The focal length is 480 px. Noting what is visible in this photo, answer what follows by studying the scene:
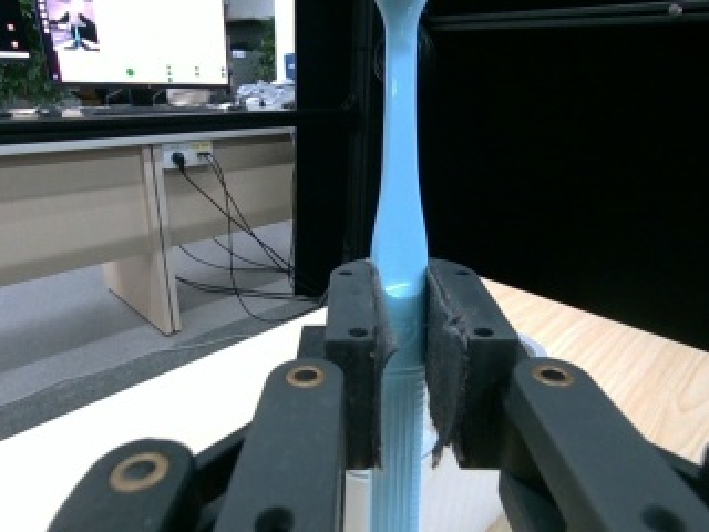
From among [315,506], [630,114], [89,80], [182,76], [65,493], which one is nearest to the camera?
[315,506]

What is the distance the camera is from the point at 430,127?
131.1cm

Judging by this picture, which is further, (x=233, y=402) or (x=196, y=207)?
(x=196, y=207)

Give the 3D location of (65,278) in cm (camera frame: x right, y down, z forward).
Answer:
(-127.4, 5.4, 212.7)

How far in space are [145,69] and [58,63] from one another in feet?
0.85

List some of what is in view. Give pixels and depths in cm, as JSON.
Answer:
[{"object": "ribbed blue handle", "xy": [402, 366], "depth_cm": 9.8}]

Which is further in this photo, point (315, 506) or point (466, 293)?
point (466, 293)

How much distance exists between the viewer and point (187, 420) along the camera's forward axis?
37.6 centimetres

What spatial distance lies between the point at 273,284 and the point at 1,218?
3.307 feet

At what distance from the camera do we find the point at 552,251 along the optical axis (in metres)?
1.16

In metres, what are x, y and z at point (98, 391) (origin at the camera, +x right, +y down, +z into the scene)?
(-0.759, 0.372, 1.430)

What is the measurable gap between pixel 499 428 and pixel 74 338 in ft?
6.28

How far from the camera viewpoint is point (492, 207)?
124.2 centimetres

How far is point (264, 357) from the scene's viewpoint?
1.507ft

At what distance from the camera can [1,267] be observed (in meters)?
1.28

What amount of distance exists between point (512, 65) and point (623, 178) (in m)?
0.37

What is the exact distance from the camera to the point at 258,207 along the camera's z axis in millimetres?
1740

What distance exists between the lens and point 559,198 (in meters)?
1.12
